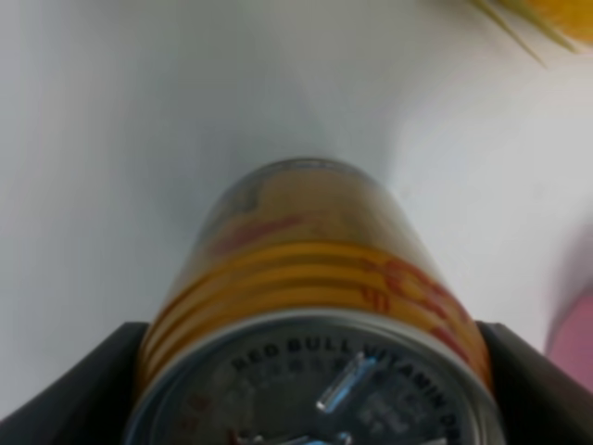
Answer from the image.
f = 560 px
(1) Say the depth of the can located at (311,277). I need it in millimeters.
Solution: 82
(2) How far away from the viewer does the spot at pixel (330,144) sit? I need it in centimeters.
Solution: 19.7
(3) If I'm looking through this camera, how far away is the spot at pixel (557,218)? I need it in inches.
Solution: 8.1
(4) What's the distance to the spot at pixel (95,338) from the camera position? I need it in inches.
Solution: 8.5
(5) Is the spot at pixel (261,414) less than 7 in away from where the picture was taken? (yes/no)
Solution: yes
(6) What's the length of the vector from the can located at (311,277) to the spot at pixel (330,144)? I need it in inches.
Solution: 4.8
